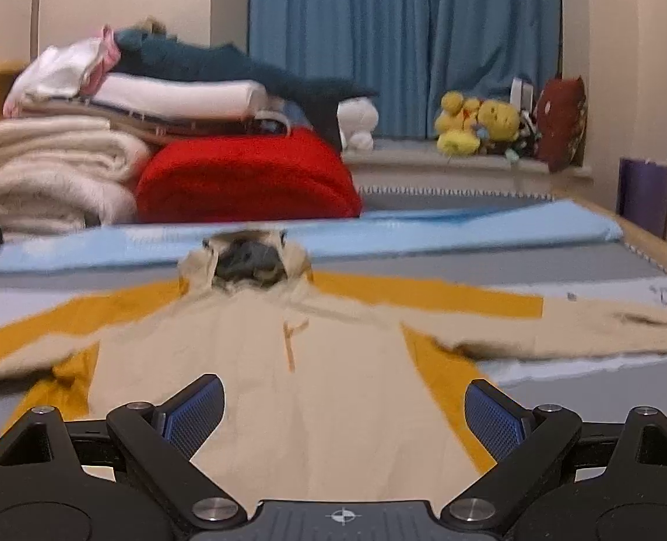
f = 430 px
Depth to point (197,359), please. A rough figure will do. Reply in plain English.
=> Somewhere near 566 mm.
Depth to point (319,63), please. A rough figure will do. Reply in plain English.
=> Somewhere near 1992 mm.
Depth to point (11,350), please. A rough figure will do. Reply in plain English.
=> Somewhere near 550 mm.
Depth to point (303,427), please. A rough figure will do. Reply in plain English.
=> Somewhere near 443 mm.
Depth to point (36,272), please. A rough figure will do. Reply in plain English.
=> Somewhere near 887 mm.
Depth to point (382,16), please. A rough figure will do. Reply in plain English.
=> Somewhere near 1898 mm.
